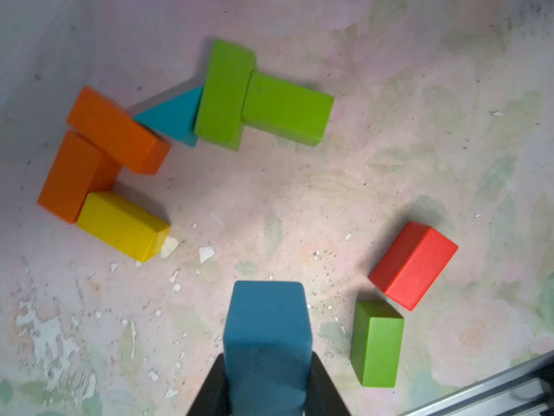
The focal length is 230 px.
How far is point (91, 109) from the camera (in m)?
0.162
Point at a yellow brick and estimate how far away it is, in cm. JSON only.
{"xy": [110, 218], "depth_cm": 17.5}
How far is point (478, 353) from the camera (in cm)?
22.3
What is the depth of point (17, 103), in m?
0.189
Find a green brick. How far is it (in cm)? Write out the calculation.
Pixel: (288, 110)
Edge pixels: (246, 96), (327, 123)
Apparent size = sqrt((327 - 246)**2 + (123 - 96)**2) = 85 px
Actual size ~ 5.9 cm
Depth = focal length * actual size / apparent size = 230 * 5.9 / 85 = 16.0 cm
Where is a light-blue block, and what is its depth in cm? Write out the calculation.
Pixel: (268, 337)
Edge pixels: (224, 348), (311, 348)
Apparent size = 311 - 224 = 87 px
Actual size ~ 2.7 cm
Depth = focal length * actual size / apparent size = 230 * 2.7 / 87 = 7.1 cm
